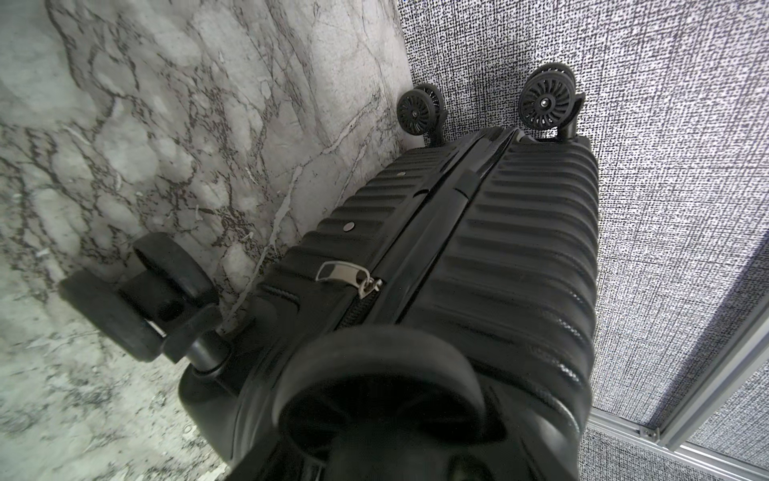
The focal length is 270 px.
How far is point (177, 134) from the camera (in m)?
0.17
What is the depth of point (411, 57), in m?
0.38
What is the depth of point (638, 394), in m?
0.61
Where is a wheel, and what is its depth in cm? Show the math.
Location: (417, 116)
Opposite edges: (397, 116), (435, 108)
Apparent size = √((435 − 397)² + (116 − 108)²) = 39 px
True size ≈ 4.8 cm
Depth = focal length × true size / apparent size = 270 × 4.8 / 39 = 33.2 cm
